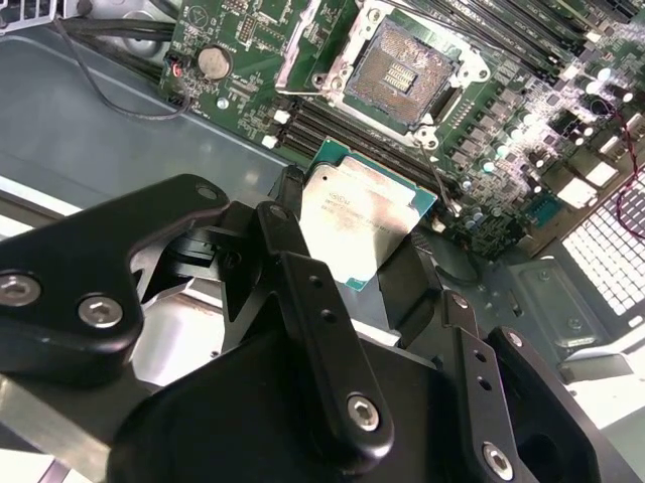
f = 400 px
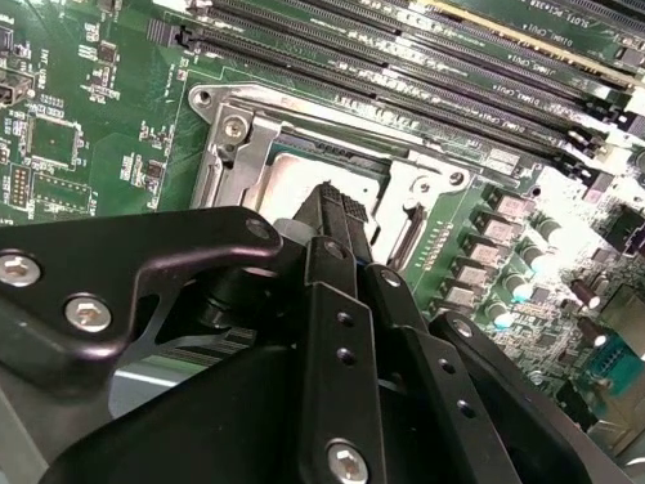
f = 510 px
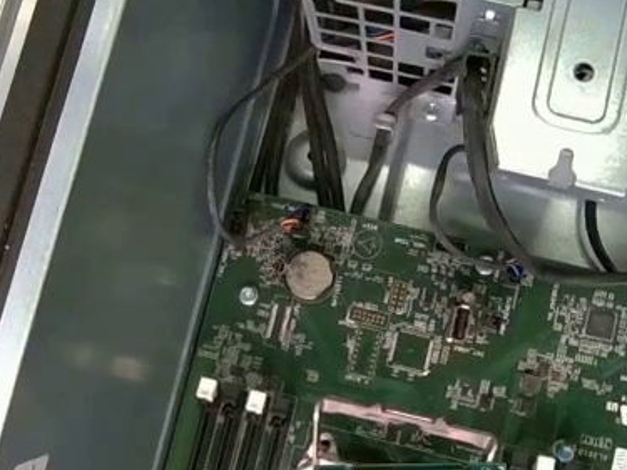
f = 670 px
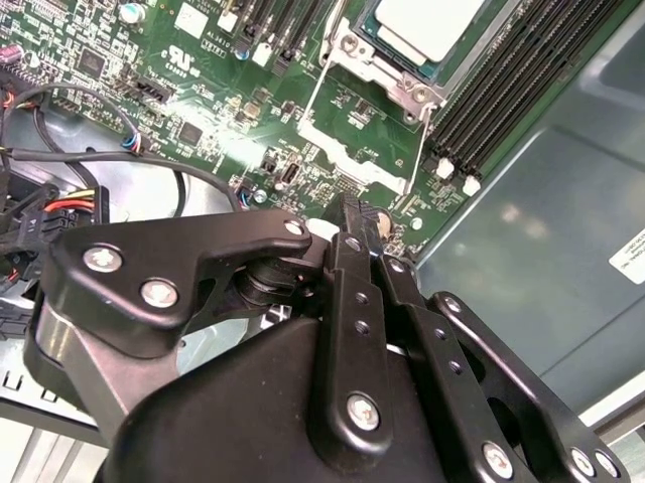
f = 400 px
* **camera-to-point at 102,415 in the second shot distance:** 6.8 centimetres
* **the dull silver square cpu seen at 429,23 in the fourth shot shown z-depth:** 19.2 centimetres
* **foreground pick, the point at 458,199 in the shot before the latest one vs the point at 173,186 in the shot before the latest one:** the point at 173,186 in the shot before the latest one
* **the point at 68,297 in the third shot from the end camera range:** 7.1 centimetres
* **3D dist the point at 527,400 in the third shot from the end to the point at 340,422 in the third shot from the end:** 5.4 centimetres
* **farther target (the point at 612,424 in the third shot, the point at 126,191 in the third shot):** the point at 612,424 in the third shot
